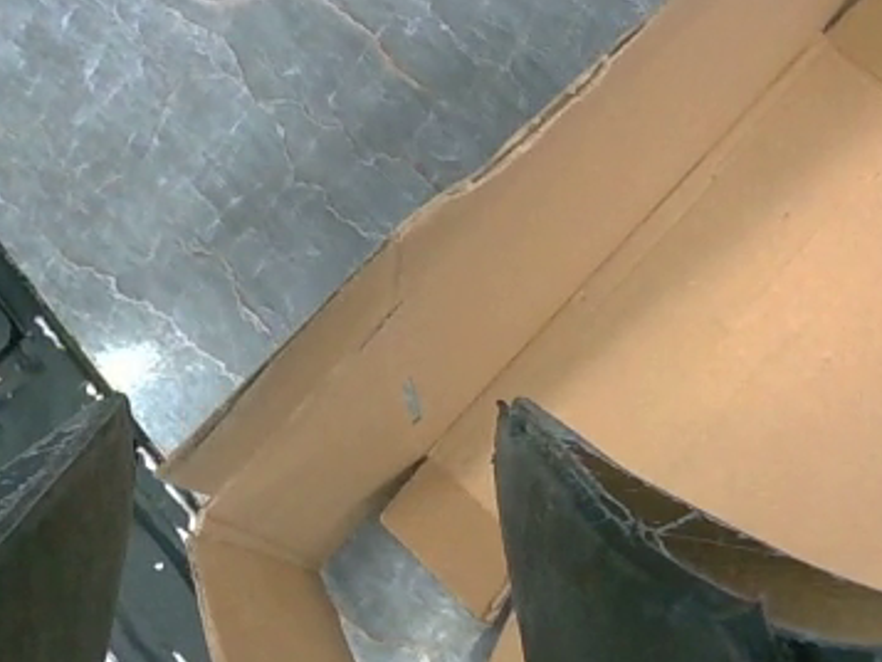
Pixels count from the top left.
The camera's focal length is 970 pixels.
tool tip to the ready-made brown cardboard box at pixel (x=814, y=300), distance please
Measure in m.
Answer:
0.331 meters
